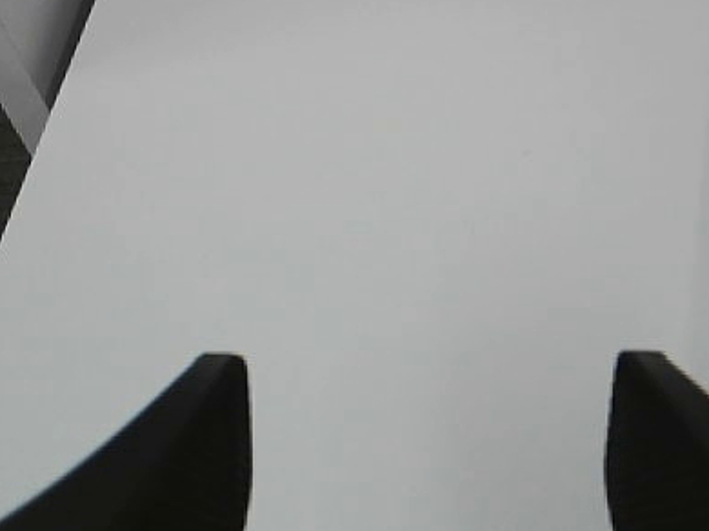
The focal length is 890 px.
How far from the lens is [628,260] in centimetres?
44.6

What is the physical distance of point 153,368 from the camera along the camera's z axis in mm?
453

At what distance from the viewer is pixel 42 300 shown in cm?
49.0

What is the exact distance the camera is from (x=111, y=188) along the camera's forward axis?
0.530 metres

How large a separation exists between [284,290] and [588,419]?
165mm

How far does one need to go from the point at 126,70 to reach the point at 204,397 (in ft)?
1.715

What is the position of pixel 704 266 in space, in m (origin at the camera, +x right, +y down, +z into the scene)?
(0.174, 0.001, 0.437)

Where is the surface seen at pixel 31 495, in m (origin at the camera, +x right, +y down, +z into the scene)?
(-0.141, 0.100, 0.423)

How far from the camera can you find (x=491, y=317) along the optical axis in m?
0.438

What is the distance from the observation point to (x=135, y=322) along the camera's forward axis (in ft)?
1.543

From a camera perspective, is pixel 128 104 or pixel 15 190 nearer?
pixel 128 104

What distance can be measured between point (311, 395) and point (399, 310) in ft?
0.197

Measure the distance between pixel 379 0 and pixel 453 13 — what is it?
0.054m

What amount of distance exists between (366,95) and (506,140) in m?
0.095

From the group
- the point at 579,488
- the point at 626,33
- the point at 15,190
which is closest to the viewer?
the point at 579,488

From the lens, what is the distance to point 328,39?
1.899ft

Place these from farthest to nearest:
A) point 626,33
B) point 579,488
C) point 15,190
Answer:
point 15,190, point 626,33, point 579,488

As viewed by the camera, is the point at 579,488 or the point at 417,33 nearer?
the point at 579,488

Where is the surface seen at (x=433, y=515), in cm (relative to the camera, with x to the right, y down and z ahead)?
(3.4, 10.4, 38.6)

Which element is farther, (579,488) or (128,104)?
(128,104)

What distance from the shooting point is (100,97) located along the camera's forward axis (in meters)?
0.578

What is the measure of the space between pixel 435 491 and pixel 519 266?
0.123 m

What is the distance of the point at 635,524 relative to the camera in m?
0.110
